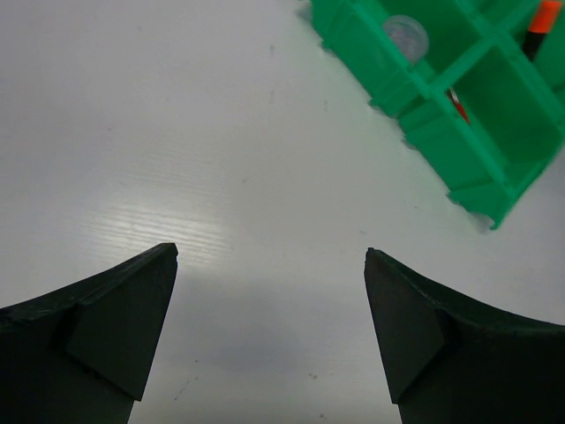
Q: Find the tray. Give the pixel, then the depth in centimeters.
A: (433, 88), 33.9 cm
